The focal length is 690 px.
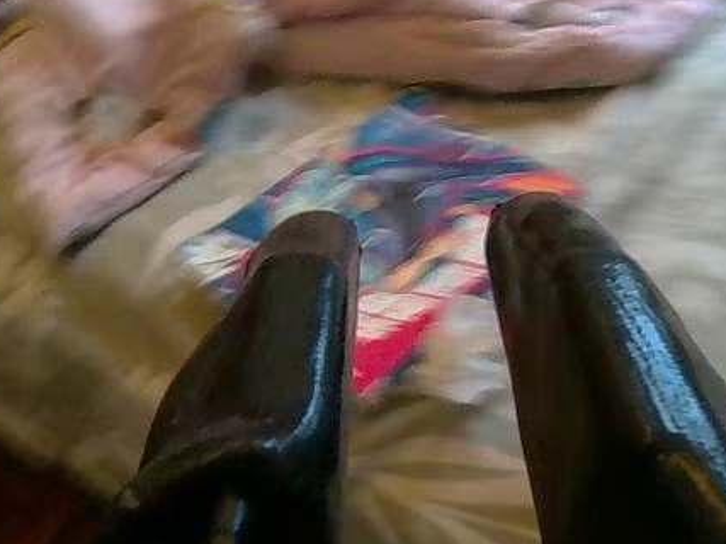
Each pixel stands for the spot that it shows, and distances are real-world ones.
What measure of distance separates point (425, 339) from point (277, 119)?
222 mm

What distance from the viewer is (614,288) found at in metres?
0.066

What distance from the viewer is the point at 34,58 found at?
19.02 inches

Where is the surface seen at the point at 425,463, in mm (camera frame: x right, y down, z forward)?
(30, 93, 332)

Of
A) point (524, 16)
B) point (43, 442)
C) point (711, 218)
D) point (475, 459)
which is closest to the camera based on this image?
point (475, 459)

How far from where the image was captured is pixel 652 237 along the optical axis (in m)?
0.406

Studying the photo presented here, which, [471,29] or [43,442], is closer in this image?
[471,29]

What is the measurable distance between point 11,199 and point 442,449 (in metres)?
0.326

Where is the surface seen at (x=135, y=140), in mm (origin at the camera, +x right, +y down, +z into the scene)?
(-152, -88, 467)

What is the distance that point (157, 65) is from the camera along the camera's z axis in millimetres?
478

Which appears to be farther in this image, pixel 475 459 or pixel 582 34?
pixel 582 34

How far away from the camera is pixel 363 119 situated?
0.486 m

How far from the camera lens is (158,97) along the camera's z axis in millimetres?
477

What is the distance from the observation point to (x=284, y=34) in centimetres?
51.9

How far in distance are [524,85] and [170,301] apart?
11.41 inches

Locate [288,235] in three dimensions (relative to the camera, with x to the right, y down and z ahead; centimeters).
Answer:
(-0.9, -0.4, 8.1)

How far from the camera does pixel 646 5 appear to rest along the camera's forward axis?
0.551 m

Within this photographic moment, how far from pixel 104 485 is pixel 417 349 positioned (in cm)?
34.2

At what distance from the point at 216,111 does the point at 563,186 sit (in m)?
0.237

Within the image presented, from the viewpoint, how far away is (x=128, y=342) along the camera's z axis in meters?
0.405

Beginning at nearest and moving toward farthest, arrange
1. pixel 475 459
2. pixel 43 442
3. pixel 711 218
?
pixel 475 459 → pixel 711 218 → pixel 43 442

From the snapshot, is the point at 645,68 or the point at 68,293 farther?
the point at 645,68

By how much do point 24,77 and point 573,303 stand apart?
502 mm
